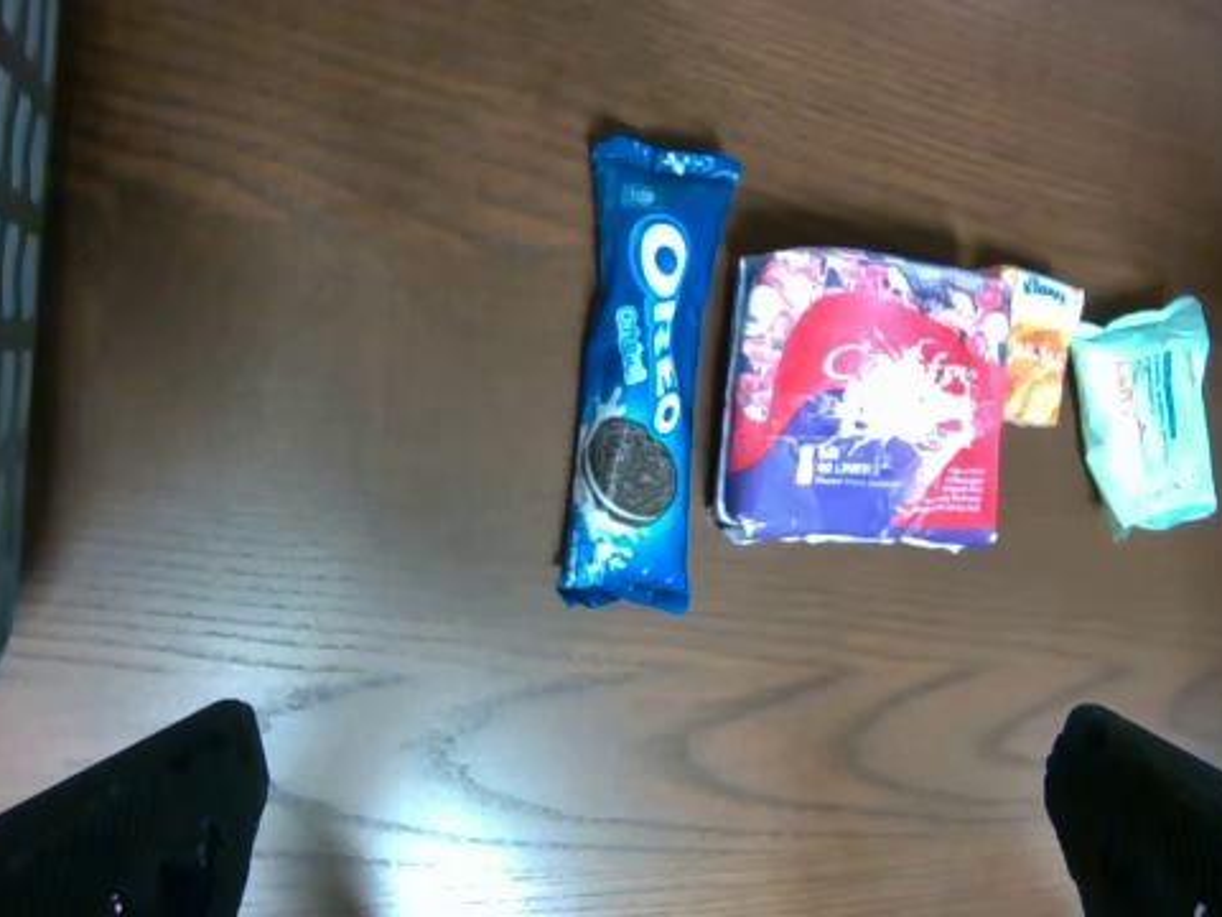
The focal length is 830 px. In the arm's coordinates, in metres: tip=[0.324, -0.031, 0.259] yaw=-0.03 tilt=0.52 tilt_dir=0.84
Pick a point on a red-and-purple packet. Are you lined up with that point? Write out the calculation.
Red-and-purple packet: at (866, 365)
Spot straight below the gripper: (428, 496)
Gap right in the image ≈ 0.169 m
Gap up in the image ≈ 0.057 m
Image right, in the arm's axes = (cos(yaw), sin(yaw)) = (cos(-0.03), sin(-0.03)) = (1.000, -0.030)
Image up, in the arm's axes = (-sin(yaw), cos(yaw)) = (0.030, 1.000)
Move = gap right × image right + gap up × image up = 0.169 × (1.000, -0.030) + 0.057 × (0.030, 1.000) = (0.171, 0.052) m
New position = tip + move = (0.324, -0.031) + (0.171, 0.052) = (0.495, 0.021) m
Length of the move = √(0.171² + 0.052²) = 0.179 m
Lined up (within 0.02 m)? 0.179 ≥ 0.02, so no
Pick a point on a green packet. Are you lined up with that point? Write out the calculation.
Green packet: at (1144, 355)
Spot straight below the gripper: (428, 496)
Gap right in the image ≈ 0.357 m
Gap up in the image ≈ 0.069 m
Image right, in the arm's axes = (cos(yaw), sin(yaw)) = (cos(-0.03), sin(-0.03)) = (1.000, -0.030)
Image up, in the arm's axes = (-sin(yaw), cos(yaw)) = (0.030, 1.000)
Move = gap right × image right + gap up × image up = 0.357 × (1.000, -0.030) + 0.069 × (0.030, 1.000) = (0.359, 0.058) m
New position = tip + move = (0.324, -0.031) + (0.359, 0.058) = (0.683, 0.027) m
Length of the move = √(0.359² + 0.058²) = 0.364 m
Lined up (within 0.02 m)? 0.364 ≥ 0.02, so no
